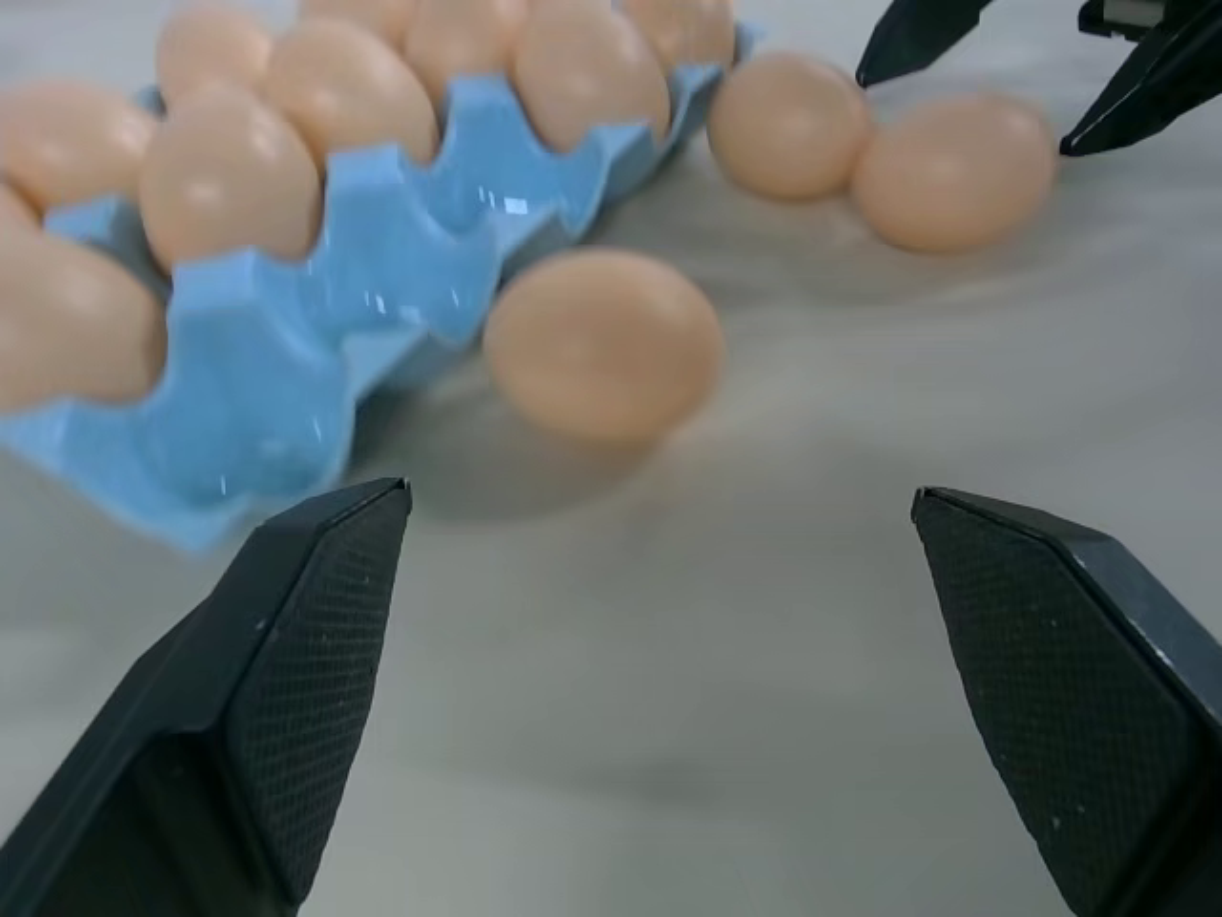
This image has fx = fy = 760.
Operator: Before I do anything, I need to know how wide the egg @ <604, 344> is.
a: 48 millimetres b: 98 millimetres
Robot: a
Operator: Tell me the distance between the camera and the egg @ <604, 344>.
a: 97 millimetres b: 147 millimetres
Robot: b
